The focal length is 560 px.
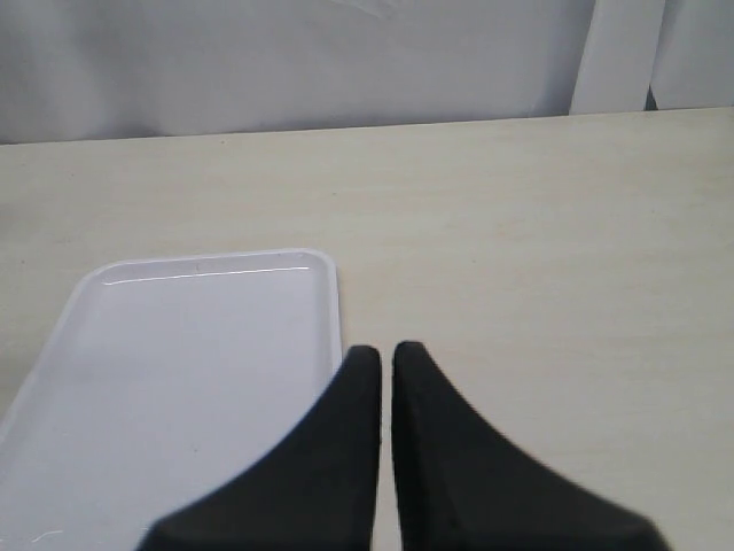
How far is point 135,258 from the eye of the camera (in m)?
0.484

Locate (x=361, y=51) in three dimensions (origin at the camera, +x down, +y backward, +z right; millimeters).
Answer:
(-240, -676, -4)

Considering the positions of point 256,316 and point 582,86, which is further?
point 582,86

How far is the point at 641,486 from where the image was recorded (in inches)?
11.51

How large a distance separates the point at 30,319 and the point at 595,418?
394mm

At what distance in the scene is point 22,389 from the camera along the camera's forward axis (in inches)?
13.46

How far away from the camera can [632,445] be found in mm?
312

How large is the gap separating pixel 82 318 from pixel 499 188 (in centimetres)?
38.7

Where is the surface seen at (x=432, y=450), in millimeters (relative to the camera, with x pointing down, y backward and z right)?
(26, -74, 9)

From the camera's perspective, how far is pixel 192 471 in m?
0.308

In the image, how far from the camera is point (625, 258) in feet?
1.495

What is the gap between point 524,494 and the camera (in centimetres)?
6.2

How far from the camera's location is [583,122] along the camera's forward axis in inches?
27.26

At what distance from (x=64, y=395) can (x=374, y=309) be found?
0.208 m

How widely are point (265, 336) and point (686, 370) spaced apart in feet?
0.893

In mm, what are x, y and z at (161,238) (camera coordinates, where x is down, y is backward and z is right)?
(-13, -511, -184)

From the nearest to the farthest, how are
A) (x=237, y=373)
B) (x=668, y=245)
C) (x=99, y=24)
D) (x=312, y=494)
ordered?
1. (x=312, y=494)
2. (x=237, y=373)
3. (x=668, y=245)
4. (x=99, y=24)

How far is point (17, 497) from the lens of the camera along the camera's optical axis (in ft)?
0.979

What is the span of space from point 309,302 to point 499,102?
1.418ft

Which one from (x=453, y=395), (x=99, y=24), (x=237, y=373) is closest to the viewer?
(x=453, y=395)

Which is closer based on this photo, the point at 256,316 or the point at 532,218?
the point at 256,316

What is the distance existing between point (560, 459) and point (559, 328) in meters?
0.106

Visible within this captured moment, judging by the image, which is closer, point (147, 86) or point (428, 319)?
point (428, 319)
